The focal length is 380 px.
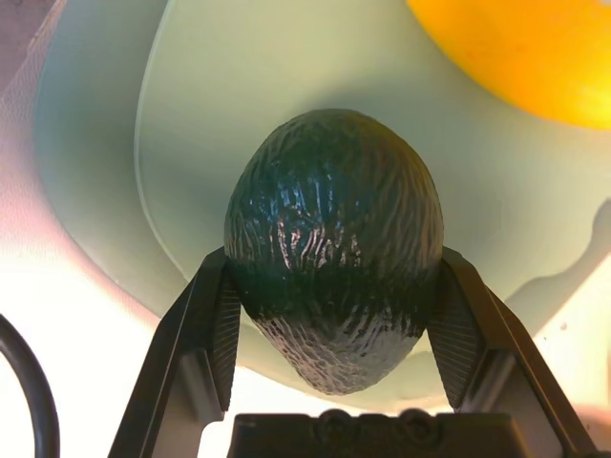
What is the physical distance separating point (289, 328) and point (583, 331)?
165mm

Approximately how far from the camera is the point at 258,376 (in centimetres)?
16.3

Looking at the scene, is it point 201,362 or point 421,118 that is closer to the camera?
point 201,362

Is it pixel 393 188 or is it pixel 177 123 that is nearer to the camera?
pixel 393 188

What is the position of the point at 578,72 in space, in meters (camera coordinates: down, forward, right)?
(-0.048, 0.115, 0.086)

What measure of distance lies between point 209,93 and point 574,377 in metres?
0.22

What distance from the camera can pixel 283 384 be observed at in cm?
16.6

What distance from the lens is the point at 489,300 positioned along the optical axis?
0.09 m

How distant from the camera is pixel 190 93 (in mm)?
131

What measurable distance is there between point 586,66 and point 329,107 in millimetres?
81

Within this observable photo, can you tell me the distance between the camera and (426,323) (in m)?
0.11

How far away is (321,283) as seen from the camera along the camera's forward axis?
0.09 metres

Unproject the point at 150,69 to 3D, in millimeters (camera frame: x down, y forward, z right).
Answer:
(-55, 128, -52)

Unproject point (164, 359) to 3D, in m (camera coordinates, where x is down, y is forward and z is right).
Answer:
(0.027, 0.077, -0.028)

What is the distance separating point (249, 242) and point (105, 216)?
76 mm

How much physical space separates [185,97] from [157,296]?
77mm

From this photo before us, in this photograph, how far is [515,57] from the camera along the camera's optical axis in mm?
116

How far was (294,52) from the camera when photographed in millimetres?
131

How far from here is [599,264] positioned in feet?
0.56

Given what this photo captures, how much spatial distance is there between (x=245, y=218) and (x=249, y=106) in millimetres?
58

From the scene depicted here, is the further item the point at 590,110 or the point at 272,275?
the point at 590,110
